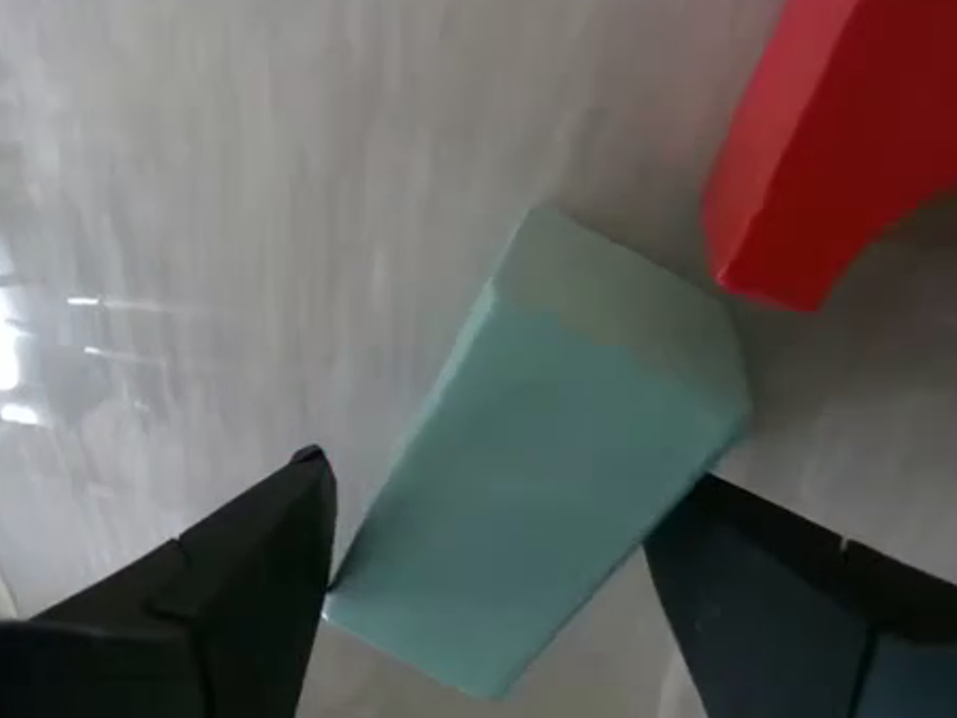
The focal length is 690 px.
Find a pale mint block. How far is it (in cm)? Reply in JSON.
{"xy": [542, 474], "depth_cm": 7.8}
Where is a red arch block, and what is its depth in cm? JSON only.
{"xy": [860, 120], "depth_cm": 5.3}
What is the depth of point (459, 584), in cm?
9.0
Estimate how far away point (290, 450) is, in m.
0.125
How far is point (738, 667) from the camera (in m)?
0.079
